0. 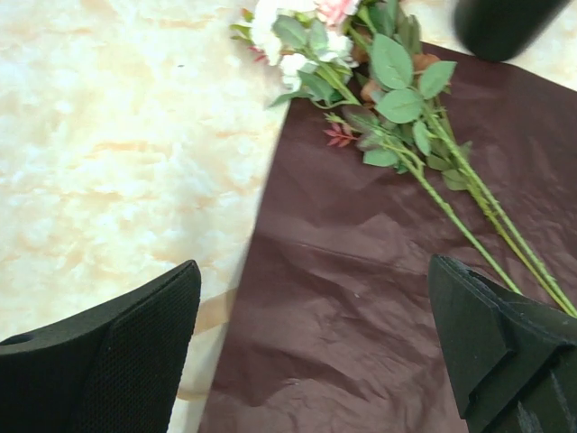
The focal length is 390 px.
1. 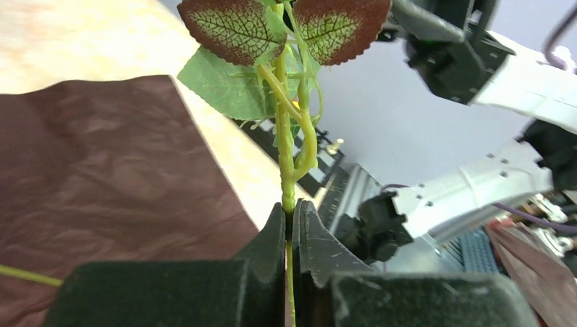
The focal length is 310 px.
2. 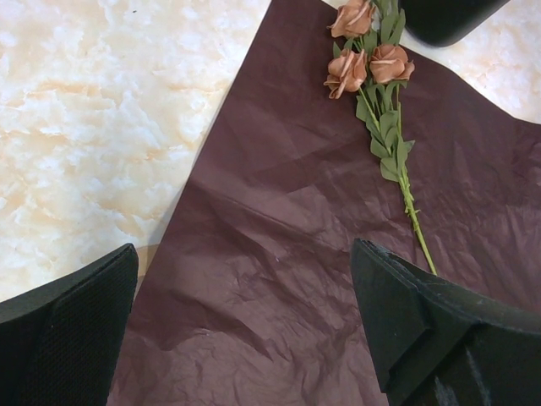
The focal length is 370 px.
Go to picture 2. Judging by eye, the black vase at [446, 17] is 0.421 m from the camera.
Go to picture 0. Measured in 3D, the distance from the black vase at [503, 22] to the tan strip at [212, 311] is 0.410 m.
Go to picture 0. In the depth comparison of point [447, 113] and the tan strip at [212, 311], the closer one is the tan strip at [212, 311].
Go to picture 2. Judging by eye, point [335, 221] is 0.389 m from the camera.
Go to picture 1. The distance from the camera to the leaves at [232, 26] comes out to 0.093 m.
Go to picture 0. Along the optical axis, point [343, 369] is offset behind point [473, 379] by 0.243 m.
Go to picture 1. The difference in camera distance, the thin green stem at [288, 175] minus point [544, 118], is -0.212 m.
